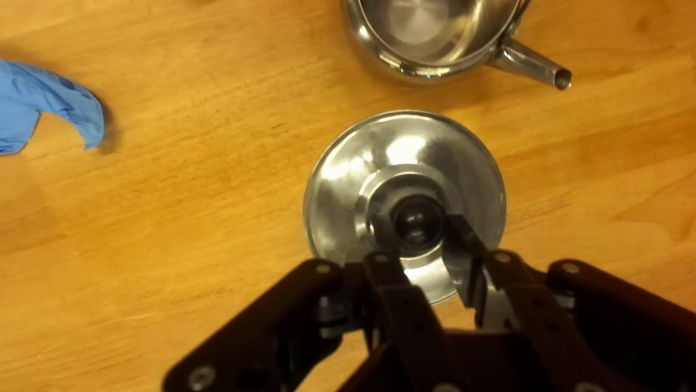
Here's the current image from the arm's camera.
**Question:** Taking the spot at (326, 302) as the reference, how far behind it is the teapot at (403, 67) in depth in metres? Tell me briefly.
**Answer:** Something like 0.13 m.

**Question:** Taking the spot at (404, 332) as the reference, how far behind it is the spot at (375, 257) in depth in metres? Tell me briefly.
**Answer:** Something like 0.04 m.

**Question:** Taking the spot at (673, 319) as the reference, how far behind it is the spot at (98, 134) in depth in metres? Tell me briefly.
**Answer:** Something like 0.20 m.

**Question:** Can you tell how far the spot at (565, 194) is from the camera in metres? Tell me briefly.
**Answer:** Depth: 0.32 m.

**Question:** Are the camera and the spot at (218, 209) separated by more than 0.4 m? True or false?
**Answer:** false

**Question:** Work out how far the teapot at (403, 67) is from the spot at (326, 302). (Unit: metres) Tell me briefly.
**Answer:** Just about 0.18 m.

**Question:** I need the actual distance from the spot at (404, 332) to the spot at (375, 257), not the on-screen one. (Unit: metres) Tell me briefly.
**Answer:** Roughly 0.04 m in a straight line.

